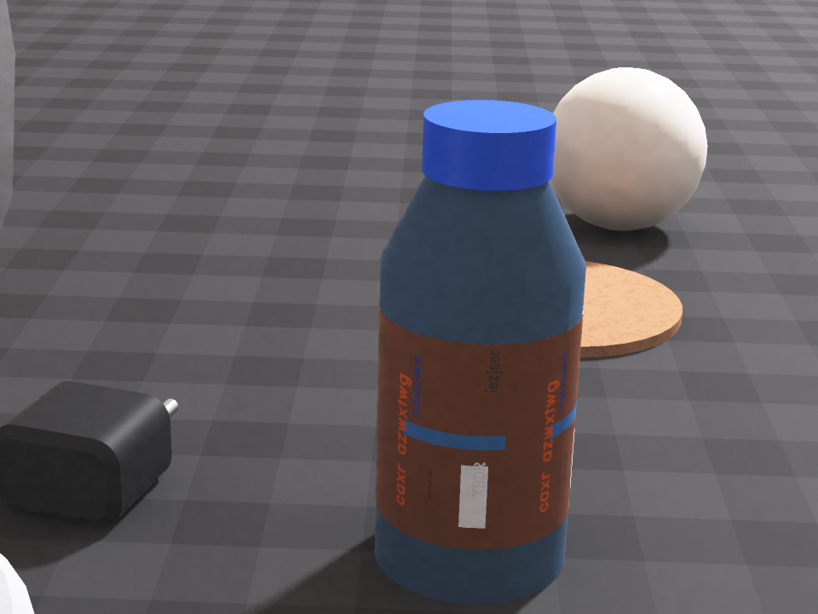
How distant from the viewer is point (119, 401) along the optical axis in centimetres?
39.4

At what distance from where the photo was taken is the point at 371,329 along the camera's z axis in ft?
1.674

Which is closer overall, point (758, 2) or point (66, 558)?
point (66, 558)

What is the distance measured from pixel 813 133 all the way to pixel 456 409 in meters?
0.499

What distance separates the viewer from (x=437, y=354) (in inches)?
13.04

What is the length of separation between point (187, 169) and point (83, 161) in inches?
1.97

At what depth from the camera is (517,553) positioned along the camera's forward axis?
35.0 cm

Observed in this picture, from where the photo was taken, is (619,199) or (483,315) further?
(619,199)

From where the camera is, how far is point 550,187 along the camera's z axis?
336 millimetres

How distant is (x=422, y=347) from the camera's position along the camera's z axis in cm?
33.3

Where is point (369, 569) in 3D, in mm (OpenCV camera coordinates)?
(-10, 65, 366)

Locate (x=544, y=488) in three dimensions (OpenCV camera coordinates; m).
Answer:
(0.032, 0.043, 0.347)

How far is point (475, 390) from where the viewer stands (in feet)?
1.089

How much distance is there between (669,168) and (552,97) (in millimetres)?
263

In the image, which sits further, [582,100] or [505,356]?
[582,100]

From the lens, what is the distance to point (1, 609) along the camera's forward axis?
28.3 centimetres

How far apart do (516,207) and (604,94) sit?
272 mm
